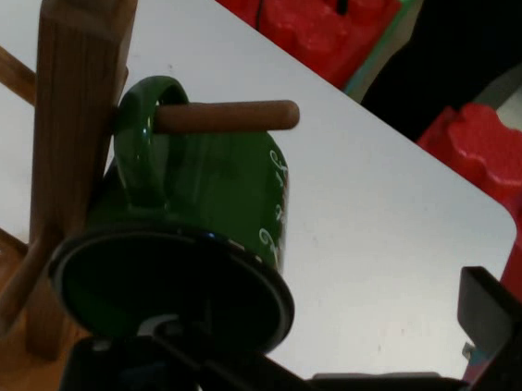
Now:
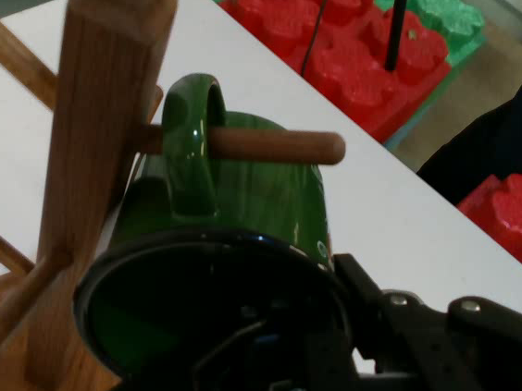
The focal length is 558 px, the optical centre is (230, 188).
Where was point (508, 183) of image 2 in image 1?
[463, 113]
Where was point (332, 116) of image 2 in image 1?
[290, 67]
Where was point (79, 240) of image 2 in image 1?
[68, 219]
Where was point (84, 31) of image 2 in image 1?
[57, 34]
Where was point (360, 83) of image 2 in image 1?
[314, 30]
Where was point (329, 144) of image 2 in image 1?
[284, 112]
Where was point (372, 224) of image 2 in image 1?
[337, 168]
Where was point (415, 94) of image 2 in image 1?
[368, 35]
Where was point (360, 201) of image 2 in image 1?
[324, 148]
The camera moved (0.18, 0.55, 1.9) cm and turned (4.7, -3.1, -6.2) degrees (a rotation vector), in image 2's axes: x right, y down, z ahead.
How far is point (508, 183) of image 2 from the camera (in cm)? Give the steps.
Same point in image 1: (463, 113)
Lens distortion: small
Without the rotation = (463, 113) rotated by (-4.7, 3.1, 6.2) degrees = (502, 185)
Shift in x = 502 - 508 = -6 px, too small to triangulate
Estimated depth ≈ 76.7 cm
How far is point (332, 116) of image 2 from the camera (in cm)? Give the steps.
Same point in image 1: (290, 67)
Lens distortion: small
Without the rotation = (290, 67) rotated by (-4.7, 3.1, 6.2) degrees = (330, 122)
Shift in y = 122 - 116 = 6 px, too small to triangulate
Estimated depth ≈ 66.2 cm
